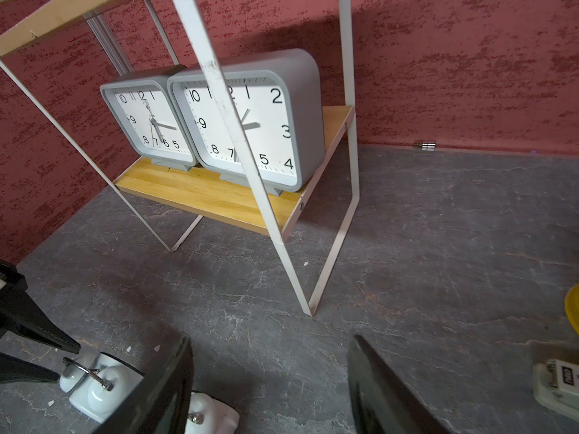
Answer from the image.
| the clock located at x=281, y=157 from gripper fingertips | 0.161 meters |
